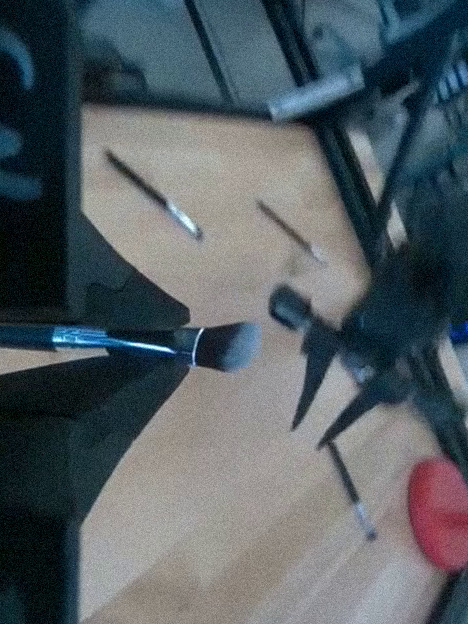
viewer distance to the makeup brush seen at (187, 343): 103 millimeters
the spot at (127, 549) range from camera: 355 millimeters
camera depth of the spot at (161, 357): 96 millimeters
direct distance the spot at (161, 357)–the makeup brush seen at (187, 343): 9 millimeters
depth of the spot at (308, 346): 376 millimeters
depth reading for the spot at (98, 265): 63 millimeters
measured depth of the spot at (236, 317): 511 millimeters
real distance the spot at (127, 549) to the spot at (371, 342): 261 millimeters
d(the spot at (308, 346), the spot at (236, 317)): 150 millimeters
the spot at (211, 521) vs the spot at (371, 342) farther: The spot at (211, 521)
